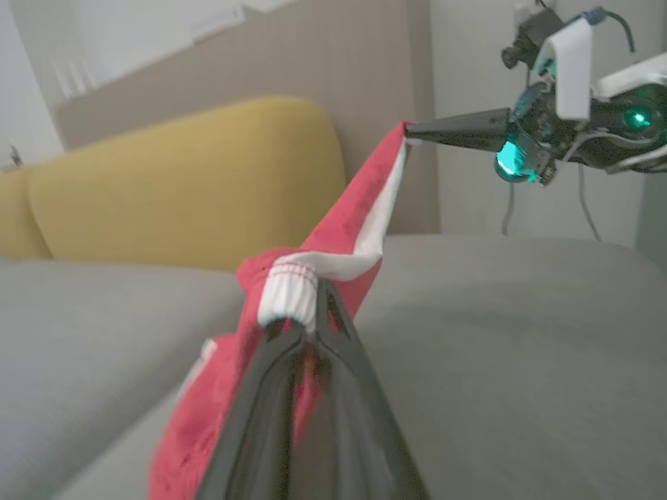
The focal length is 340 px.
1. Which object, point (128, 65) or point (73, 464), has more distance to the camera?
point (128, 65)
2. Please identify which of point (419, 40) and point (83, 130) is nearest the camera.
point (419, 40)
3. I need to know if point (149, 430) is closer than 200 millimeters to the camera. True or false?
false
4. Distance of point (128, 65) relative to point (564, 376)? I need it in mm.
1869 millimeters
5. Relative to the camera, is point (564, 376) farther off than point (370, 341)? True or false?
false
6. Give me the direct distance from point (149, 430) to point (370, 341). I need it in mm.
232 millimeters
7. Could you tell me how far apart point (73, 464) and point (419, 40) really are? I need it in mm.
1024 millimeters
